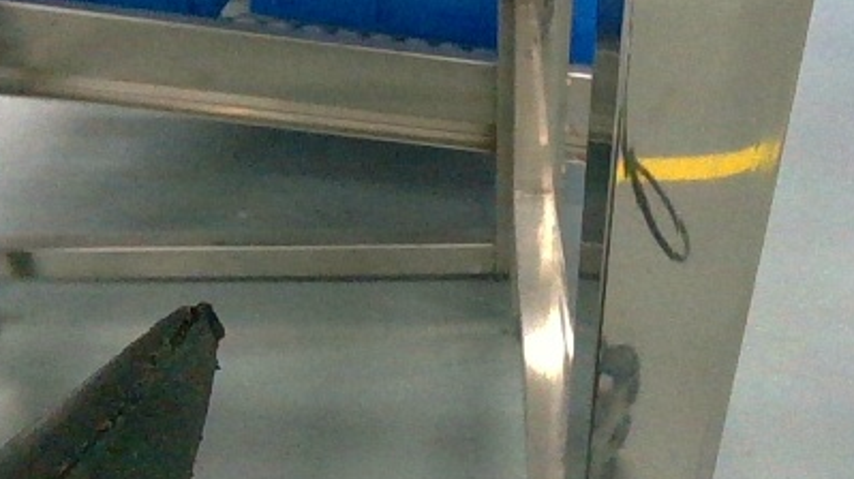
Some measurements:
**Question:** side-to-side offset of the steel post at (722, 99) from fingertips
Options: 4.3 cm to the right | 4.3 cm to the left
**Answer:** 4.3 cm to the right

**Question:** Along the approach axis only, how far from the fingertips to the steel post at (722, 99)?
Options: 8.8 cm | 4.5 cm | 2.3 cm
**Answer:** 8.8 cm

